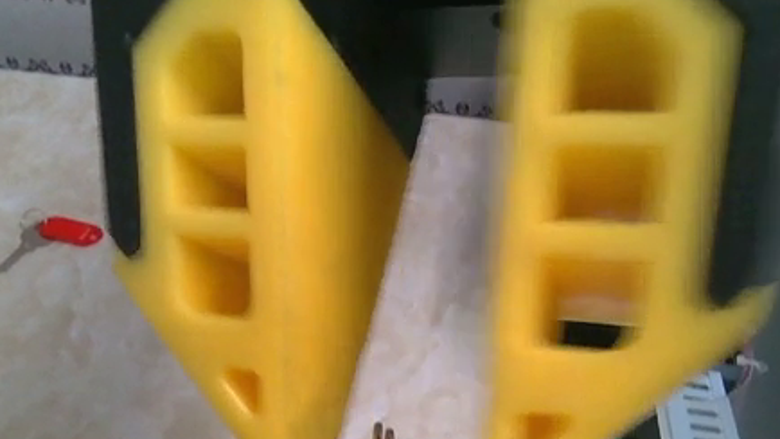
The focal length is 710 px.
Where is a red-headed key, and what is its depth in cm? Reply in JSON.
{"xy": [58, 229], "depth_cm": 50.6}
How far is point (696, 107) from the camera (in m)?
0.07
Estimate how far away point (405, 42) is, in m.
0.12
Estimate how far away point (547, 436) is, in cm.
7.9
